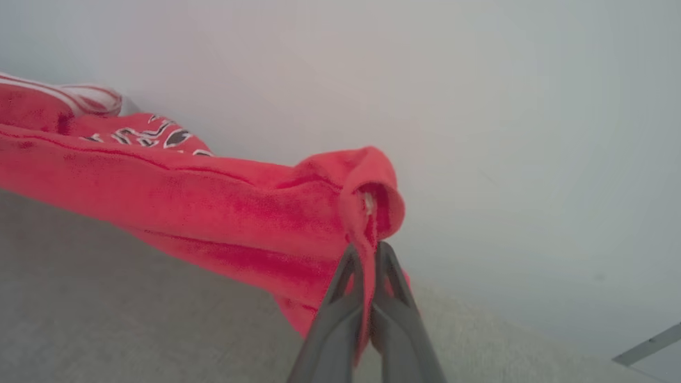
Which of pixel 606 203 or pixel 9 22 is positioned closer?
pixel 606 203

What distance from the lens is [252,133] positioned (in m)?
0.36

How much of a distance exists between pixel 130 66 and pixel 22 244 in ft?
0.69

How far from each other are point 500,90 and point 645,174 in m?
0.13

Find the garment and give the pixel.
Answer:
(198, 199)

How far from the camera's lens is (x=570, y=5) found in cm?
20.0

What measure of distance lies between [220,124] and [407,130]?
195 millimetres

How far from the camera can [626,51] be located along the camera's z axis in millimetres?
204

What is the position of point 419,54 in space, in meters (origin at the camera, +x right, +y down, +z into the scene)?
(0.058, -0.102, 0.252)

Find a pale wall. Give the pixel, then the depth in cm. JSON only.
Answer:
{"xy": [546, 81], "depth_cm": 23.2}

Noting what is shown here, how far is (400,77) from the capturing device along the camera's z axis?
0.27 metres

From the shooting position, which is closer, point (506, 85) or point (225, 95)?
point (506, 85)

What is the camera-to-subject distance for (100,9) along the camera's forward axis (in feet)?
1.07

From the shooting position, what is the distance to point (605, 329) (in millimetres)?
372

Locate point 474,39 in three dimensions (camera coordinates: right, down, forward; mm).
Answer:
(93, -106, 233)

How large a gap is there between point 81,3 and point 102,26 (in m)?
0.03

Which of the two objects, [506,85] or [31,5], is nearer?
[506,85]

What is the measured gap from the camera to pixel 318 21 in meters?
0.26

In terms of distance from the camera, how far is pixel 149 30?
1.052 feet
